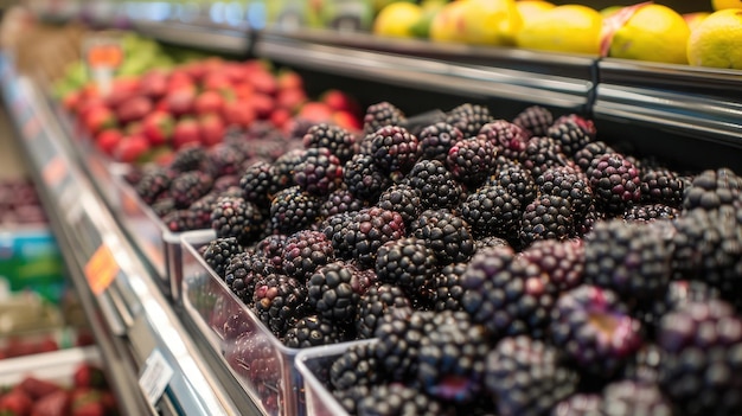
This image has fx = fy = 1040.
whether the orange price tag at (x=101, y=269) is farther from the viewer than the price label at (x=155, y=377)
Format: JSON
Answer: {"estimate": true}
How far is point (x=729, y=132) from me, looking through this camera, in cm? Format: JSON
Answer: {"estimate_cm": 49.0}
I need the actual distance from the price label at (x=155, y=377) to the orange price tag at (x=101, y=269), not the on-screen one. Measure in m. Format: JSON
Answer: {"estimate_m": 0.170}
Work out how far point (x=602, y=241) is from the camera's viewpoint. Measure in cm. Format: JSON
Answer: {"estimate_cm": 39.9}
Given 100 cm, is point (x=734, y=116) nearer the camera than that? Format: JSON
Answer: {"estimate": true}
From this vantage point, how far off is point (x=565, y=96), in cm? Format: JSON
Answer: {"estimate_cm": 58.8}
